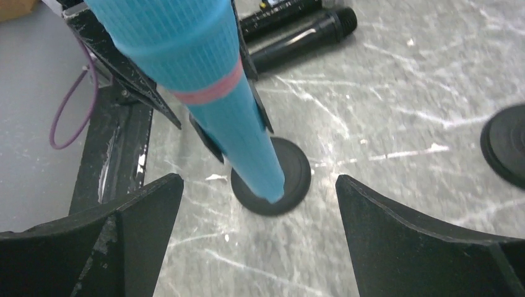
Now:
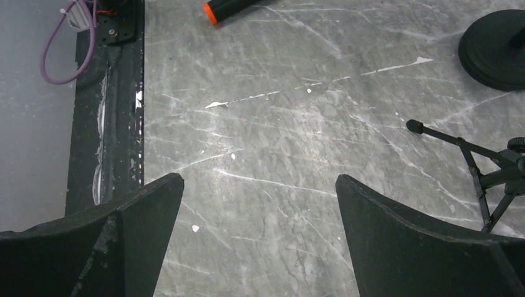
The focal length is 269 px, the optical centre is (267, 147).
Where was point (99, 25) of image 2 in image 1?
[114, 85]
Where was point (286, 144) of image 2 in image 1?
[283, 231]
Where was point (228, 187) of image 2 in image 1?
[218, 272]
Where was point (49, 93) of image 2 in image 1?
[60, 149]
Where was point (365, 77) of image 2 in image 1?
[373, 162]
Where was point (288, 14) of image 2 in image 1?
[297, 85]
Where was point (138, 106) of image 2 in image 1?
[139, 170]
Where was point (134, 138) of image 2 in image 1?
hidden
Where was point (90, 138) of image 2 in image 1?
[90, 200]
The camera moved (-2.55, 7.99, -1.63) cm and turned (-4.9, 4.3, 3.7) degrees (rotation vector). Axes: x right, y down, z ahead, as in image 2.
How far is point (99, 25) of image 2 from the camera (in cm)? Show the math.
Same point in image 1: (114, 85)
Lens distortion: small
With the camera's turn undone = (114, 85) rotated by (4.9, -4.3, -3.7) degrees = (77, 68)
Shift in y = 68 - 25 = 43 px
Pixels from centre = 68 - 147 = -79 px
Depth = (focal length · move down - pixels from centre · move ahead) / shift = (269 · 7.99 - (-79) · (-1.63)) / 43 = (2149.31 - 128.77) / 43 = 2020.54 / 43 = 47.0 cm
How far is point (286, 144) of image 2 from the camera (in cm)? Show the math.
Same point in image 1: (283, 231)
Lens distortion: small
With the camera's turn undone = (283, 231) rotated by (4.9, -4.3, -3.7) degrees = (267, 206)
Shift in y = 206 - 144 = 62 px
Pixels from centre = 206 - 147 = 59 px
Depth = (focal length · move down - pixels from centre · move ahead) / shift = (269 · 7.99 - 59 · (-1.63)) / 62 = (2149.31 - (-96.17)) / 62 = 2245.48 / 62 = 36.2 cm
